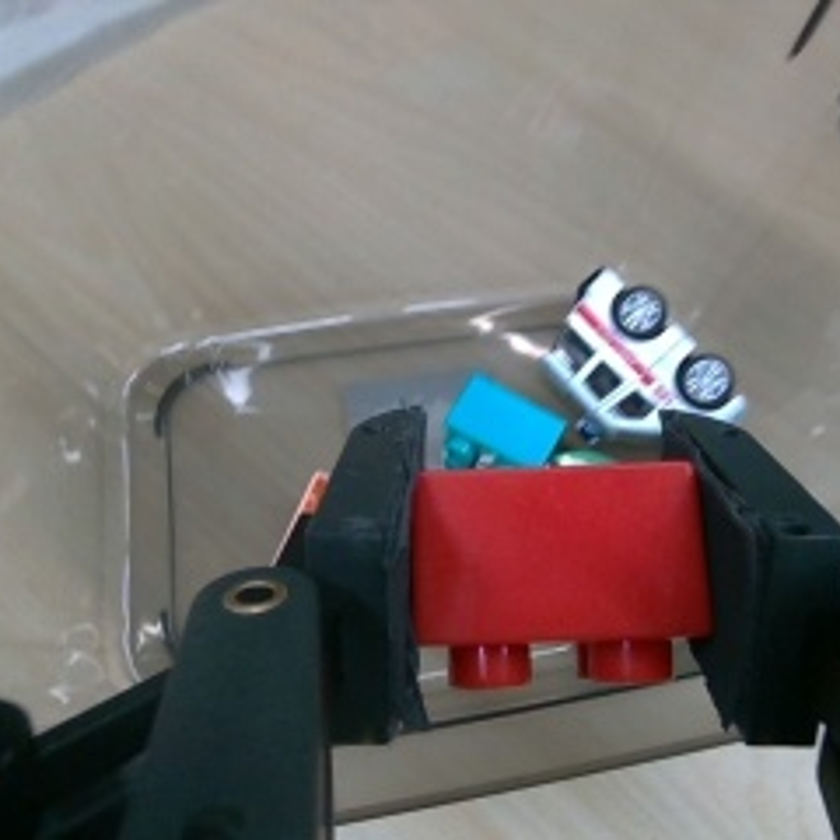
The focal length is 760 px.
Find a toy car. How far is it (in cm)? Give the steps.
Pixel: (624, 365)
Endpoints: (577, 430), (684, 329)
Apparent size = sqrt((684 - 577)^2 + (430 - 329)^2) = 147 px
Actual size ≈ 4.5 cm
Distance from the camera = focal length * actual size / apparent size = 760 * 4.5 / 147 = 23.3 cm
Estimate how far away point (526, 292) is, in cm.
28.1
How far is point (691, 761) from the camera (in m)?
0.23
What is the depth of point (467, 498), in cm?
8.8
